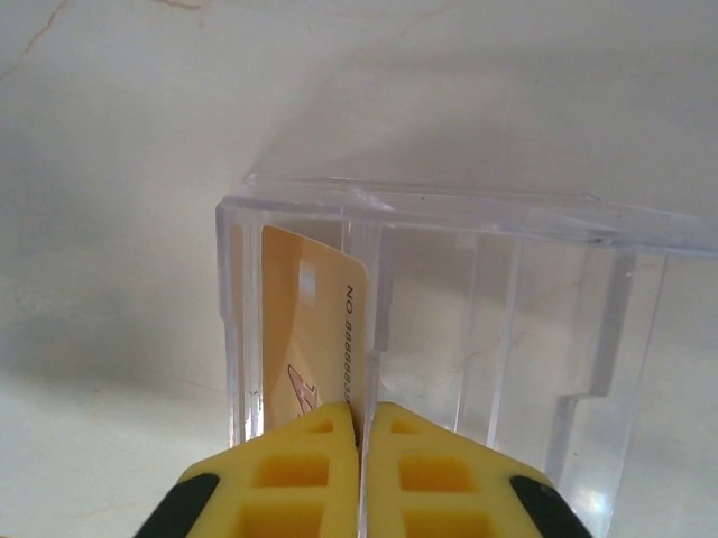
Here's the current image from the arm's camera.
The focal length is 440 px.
Prompt: How much lateral travel brings the tool tip in line with the box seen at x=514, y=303 in centimetres? Just the number. Use signs: + is right.
Response: 4.1

Prompt: In its own camera frame, must the tool tip rise or drop to point straight at the box?
Response: up

